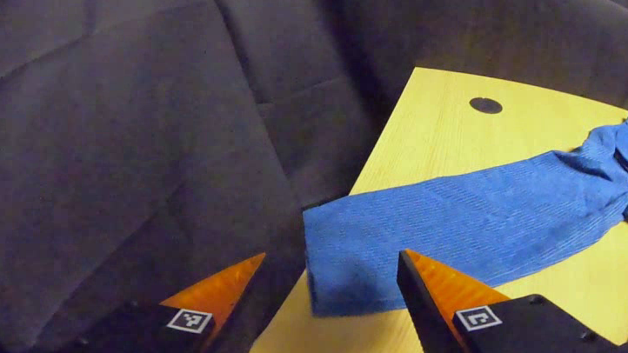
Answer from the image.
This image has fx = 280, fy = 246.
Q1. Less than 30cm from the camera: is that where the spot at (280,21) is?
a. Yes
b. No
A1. b

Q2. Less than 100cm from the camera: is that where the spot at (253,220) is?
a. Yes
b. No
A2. a

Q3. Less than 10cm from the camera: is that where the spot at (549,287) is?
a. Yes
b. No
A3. b

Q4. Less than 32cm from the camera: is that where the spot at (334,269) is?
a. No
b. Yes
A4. b

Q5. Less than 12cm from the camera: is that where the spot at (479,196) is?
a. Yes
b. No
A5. b

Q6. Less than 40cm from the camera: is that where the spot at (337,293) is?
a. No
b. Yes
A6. b

